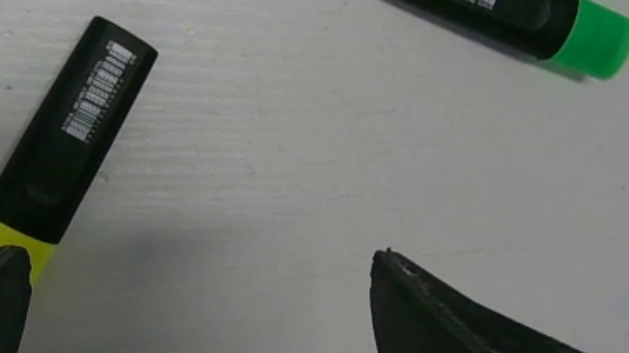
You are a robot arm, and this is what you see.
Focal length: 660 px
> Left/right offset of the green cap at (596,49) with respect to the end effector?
0.150 metres right
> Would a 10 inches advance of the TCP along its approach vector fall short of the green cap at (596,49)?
no
